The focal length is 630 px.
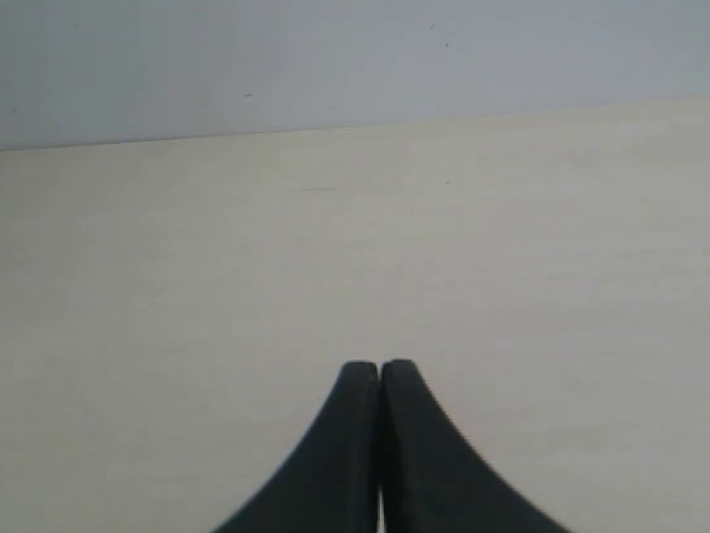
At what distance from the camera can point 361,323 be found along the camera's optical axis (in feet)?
1.370

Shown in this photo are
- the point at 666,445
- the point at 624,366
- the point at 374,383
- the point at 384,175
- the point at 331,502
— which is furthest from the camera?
the point at 384,175

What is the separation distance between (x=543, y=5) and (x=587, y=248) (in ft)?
0.947

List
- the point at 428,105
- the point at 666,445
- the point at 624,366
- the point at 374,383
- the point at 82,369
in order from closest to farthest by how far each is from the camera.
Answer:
the point at 374,383 → the point at 666,445 → the point at 624,366 → the point at 82,369 → the point at 428,105

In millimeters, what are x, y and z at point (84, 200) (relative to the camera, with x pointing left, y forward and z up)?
(249, 590, 61)

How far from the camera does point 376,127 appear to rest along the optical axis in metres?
0.677

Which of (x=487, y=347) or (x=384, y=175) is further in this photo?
(x=384, y=175)

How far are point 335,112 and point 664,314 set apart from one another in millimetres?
404

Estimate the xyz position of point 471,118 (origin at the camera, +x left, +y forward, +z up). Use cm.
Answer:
(-12.7, 67.7, 16.0)

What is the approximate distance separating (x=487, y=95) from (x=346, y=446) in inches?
24.95

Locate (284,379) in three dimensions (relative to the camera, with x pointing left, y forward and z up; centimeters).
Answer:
(4.2, 38.2, -6.7)

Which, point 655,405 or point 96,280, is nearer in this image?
point 655,405

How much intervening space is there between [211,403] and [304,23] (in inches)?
16.15

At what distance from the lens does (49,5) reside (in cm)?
61.9

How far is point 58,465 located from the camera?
13.65 inches

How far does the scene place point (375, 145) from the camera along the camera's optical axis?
641 millimetres

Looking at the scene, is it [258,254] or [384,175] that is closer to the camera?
[258,254]

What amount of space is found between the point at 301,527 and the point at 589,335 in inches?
13.96

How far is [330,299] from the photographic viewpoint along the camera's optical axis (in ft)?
1.443

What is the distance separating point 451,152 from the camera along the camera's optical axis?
613 millimetres

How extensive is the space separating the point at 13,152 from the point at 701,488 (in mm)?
702

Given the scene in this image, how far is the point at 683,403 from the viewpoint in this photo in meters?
0.342

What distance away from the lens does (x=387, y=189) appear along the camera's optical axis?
56.2 cm
